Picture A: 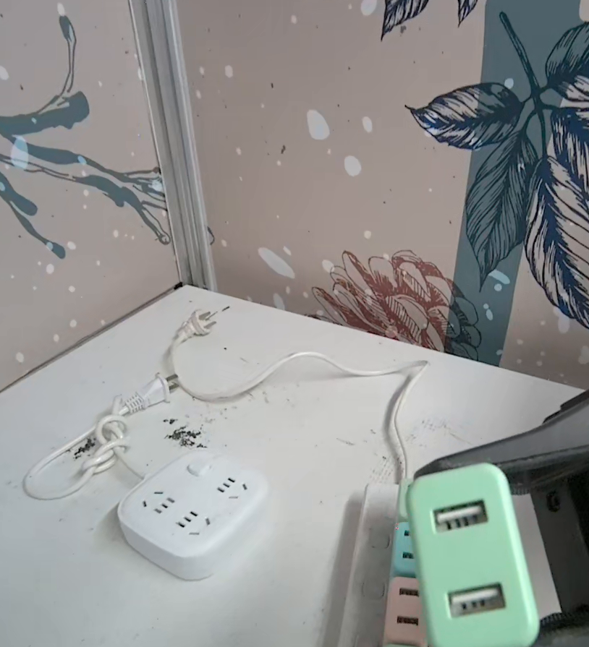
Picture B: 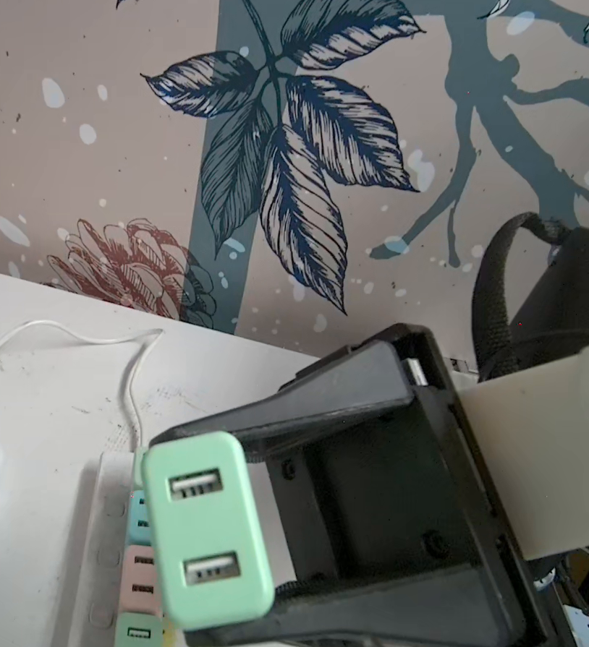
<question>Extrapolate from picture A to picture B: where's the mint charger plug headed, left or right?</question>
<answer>left</answer>
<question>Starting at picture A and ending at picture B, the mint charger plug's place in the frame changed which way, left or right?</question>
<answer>left</answer>
